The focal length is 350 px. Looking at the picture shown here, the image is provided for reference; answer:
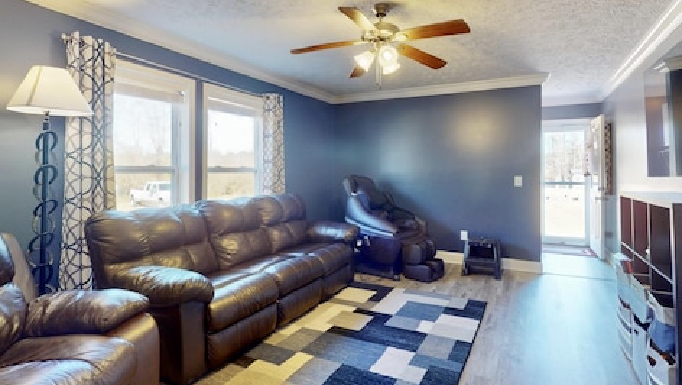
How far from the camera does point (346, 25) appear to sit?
2637 millimetres

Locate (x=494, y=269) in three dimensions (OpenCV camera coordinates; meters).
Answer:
(1.79, 0.88, 3.96)

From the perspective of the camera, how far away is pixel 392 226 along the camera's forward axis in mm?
4019

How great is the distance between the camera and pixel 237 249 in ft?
10.2

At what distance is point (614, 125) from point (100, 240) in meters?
5.42

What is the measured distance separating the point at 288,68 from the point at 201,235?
80.7 inches

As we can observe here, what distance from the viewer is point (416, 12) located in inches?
93.3

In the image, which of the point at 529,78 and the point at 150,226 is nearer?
the point at 150,226

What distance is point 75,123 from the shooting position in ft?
8.14

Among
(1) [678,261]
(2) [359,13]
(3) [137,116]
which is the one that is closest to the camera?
(1) [678,261]

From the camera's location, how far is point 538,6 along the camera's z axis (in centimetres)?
221

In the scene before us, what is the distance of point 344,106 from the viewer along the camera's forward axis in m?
5.34

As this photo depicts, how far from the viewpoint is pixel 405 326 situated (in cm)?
283

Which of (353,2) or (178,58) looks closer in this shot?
(353,2)

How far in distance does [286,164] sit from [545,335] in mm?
3276

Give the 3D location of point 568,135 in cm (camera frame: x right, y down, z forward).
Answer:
(373, -94, 533)

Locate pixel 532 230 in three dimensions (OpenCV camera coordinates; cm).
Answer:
(238, 46, 415)

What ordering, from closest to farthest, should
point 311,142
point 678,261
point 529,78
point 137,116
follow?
point 678,261, point 137,116, point 529,78, point 311,142

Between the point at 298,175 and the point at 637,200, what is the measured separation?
3612 mm

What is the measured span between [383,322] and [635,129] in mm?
3242

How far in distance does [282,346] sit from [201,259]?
0.92 m

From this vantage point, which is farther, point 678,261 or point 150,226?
point 150,226

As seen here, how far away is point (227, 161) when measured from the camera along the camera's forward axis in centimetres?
396
